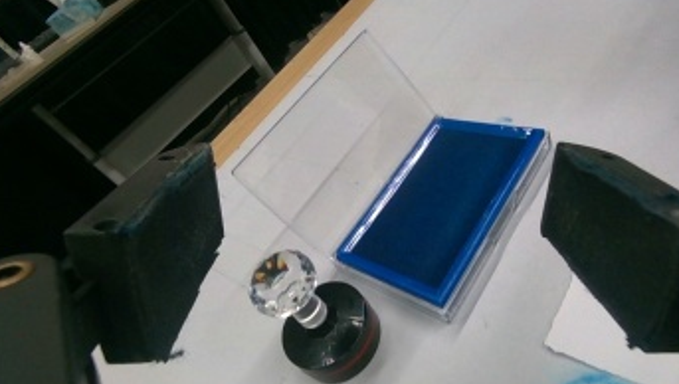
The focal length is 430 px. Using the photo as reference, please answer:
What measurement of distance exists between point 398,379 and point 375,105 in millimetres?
178

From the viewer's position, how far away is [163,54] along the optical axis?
1.675 m

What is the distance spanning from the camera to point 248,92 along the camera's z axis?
2019mm

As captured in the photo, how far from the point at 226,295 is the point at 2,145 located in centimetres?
144.9

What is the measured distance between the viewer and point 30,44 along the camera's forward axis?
3.939 ft

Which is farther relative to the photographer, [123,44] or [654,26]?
[123,44]

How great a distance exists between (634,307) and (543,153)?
0.211m

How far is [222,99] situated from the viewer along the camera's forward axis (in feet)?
6.230

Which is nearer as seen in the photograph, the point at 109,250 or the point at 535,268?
the point at 109,250

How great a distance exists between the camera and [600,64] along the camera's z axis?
300mm

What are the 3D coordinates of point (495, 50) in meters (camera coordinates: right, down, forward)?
(0.137, -0.124, 0.371)

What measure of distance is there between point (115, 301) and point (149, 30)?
1.792 metres

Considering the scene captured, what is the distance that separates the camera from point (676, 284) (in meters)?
0.066

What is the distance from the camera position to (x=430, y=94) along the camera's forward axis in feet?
1.221

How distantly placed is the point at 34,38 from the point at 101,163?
1.441 ft

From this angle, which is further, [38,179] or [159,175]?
[38,179]

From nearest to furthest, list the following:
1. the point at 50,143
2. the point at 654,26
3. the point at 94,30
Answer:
the point at 654,26 → the point at 94,30 → the point at 50,143

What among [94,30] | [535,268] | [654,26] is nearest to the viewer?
[535,268]

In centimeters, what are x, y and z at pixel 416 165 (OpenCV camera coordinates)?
(5.4, -1.8, 29.7)

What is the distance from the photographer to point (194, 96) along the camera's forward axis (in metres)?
1.779

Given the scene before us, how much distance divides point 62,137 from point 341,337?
5.162ft

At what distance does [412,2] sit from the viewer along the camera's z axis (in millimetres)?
510

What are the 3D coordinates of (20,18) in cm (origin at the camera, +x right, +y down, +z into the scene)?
(-91.3, -49.7, 127.8)
